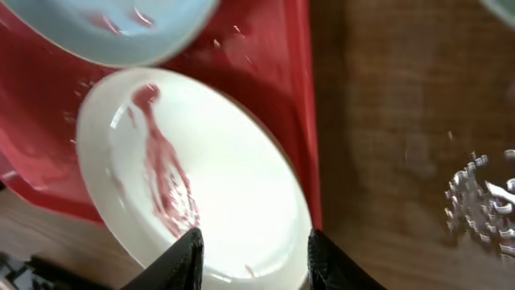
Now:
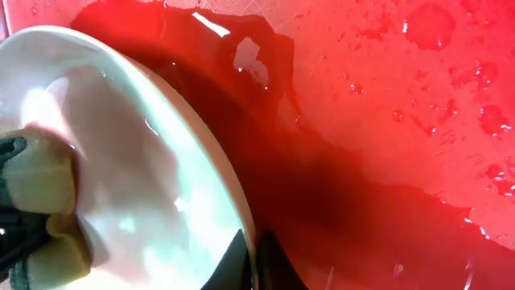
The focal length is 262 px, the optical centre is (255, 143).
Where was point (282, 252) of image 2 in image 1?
on the gripper
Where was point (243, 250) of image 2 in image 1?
on the gripper
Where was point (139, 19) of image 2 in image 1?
out of view
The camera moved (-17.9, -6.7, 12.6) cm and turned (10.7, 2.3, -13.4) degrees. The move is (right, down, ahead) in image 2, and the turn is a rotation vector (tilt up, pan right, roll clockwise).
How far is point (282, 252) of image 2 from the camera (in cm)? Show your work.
Same point in image 1: it moves with the camera, so can't triangulate
Depth by eye ≈ 7.2 cm
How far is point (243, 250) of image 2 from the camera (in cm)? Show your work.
Same point in image 1: it moves with the camera, so can't triangulate
Depth by eye ≈ 7.3 cm
